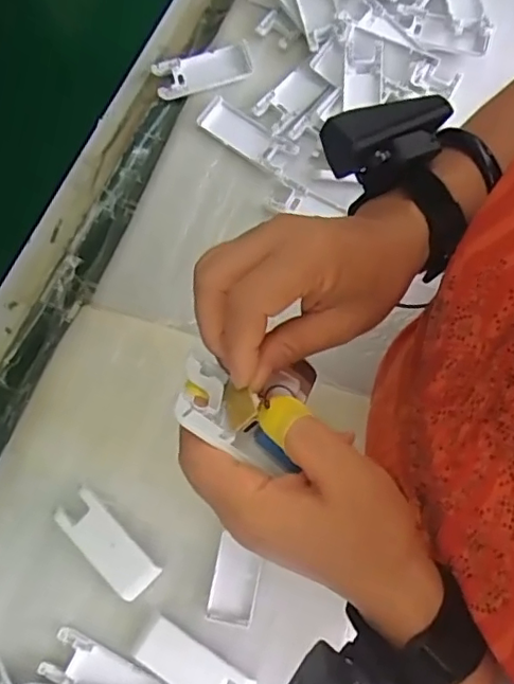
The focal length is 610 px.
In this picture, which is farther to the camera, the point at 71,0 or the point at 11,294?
the point at 71,0

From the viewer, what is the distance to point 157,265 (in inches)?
23.60

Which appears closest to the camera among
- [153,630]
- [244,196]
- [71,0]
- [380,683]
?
[380,683]

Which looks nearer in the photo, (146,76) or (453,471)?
(453,471)

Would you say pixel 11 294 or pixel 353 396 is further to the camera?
pixel 11 294

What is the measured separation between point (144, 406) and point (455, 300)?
367 mm

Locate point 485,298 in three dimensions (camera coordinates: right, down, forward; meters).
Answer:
(0.108, -0.021, 0.282)

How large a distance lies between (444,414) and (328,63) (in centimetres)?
46.1

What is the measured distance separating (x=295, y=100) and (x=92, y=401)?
1.202 feet

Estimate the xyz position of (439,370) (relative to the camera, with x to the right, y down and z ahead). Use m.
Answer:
(0.091, 0.014, 0.300)

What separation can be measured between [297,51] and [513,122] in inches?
12.91

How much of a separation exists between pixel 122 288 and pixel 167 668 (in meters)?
0.339

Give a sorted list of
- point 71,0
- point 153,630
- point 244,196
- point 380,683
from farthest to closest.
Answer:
1. point 71,0
2. point 244,196
3. point 153,630
4. point 380,683

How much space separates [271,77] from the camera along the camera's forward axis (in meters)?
0.635

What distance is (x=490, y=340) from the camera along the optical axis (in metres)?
0.277

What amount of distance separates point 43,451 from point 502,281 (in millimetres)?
431

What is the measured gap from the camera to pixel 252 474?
10.57 inches

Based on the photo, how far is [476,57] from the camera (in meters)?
0.621

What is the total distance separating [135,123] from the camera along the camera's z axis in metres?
0.646

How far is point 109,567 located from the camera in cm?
52.8

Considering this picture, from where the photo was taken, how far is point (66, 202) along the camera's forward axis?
25.02 inches

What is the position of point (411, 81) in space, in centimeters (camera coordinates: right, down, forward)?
(15.9, -26.8, 61.4)

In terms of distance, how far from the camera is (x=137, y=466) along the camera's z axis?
1.878ft
